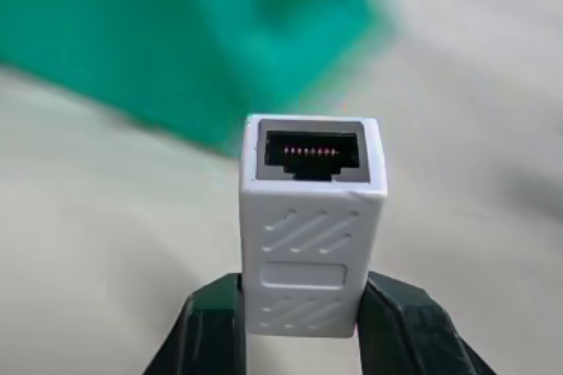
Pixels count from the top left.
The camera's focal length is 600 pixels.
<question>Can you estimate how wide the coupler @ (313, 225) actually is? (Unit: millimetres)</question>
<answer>20 mm</answer>
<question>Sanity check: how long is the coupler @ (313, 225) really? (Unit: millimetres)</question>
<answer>37 mm</answer>
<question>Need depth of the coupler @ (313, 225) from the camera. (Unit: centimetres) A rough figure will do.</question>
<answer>9 cm</answer>
